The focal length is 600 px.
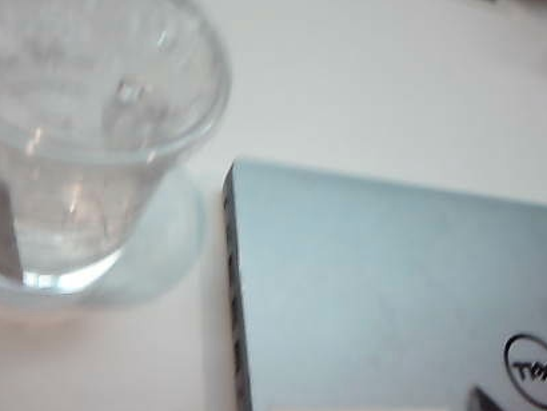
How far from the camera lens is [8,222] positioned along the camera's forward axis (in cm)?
20.4

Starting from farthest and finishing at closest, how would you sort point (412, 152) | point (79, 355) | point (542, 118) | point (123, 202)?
point (542, 118), point (412, 152), point (79, 355), point (123, 202)

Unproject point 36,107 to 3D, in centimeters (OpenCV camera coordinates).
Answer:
(-6.5, -2.7, 16.6)

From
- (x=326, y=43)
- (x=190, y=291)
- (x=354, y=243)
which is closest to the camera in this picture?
(x=190, y=291)

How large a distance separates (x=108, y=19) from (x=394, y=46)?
33.9 centimetres

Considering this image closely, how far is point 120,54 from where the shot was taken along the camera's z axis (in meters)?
0.186

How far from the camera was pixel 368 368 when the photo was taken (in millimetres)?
284

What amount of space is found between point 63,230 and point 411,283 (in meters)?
0.187

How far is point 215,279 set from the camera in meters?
0.303

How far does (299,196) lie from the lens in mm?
326

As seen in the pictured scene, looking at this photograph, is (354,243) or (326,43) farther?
(326,43)

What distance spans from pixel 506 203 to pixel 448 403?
155 millimetres

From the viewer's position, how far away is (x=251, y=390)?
0.258 m

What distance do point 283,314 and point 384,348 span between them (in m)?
0.053

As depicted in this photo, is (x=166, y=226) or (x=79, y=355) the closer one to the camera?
(x=79, y=355)

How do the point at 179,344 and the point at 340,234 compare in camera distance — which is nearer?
the point at 179,344

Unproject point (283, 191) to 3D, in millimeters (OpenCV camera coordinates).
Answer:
(5, -8, 323)

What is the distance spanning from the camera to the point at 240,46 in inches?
16.08

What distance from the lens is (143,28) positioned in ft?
0.637

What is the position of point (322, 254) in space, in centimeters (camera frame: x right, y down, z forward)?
(2.5, 2.5, 31.0)

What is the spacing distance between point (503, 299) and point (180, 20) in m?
0.242

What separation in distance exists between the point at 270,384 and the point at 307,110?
0.650 ft

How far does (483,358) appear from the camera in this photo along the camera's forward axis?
314 mm
